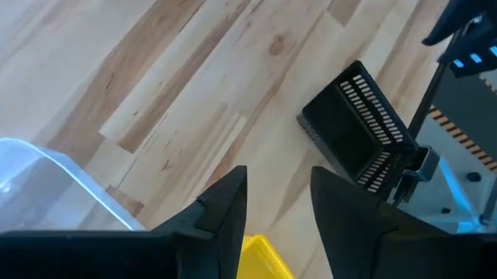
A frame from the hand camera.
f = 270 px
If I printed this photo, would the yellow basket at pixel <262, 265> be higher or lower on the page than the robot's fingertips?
Lower
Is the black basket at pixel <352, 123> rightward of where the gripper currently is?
Yes
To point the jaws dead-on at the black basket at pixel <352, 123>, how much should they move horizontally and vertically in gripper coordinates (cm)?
Right: 12.8 cm; down: 6.8 cm
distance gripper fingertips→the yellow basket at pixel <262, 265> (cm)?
25.8 cm
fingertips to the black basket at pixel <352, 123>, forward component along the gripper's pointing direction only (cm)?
28.6 cm
